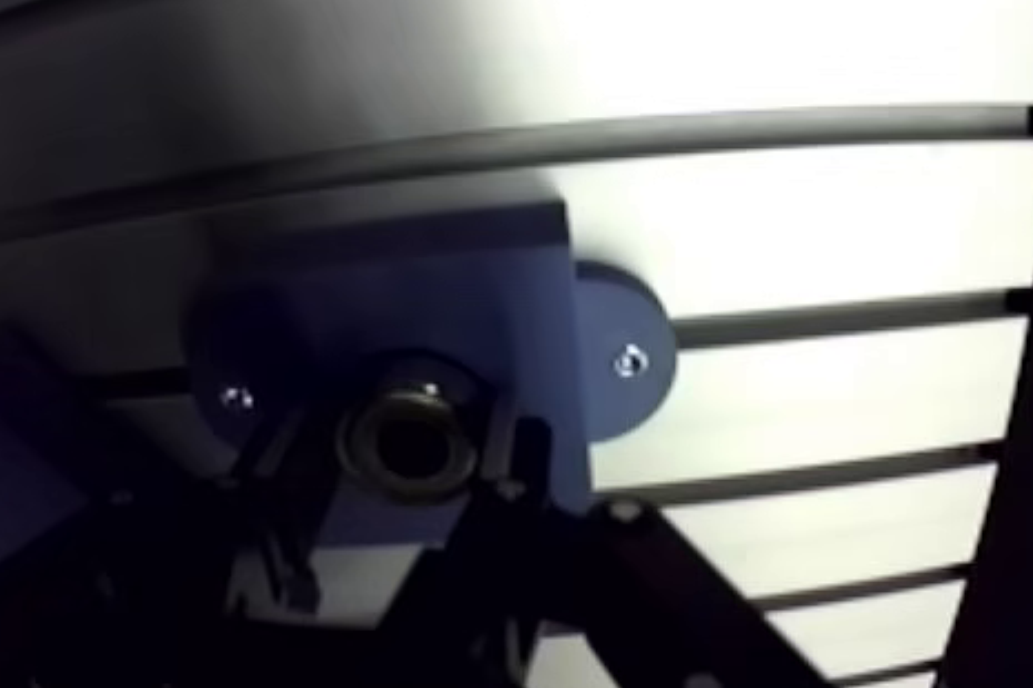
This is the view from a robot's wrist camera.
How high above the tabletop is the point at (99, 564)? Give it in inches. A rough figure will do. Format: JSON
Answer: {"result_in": 4}
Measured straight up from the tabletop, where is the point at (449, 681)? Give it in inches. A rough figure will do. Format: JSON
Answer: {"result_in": 5}
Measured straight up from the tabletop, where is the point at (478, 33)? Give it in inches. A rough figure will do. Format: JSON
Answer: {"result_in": 0}
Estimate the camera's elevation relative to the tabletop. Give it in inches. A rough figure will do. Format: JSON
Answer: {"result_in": 7}
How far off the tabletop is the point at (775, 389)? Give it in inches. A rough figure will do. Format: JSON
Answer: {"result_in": 0}
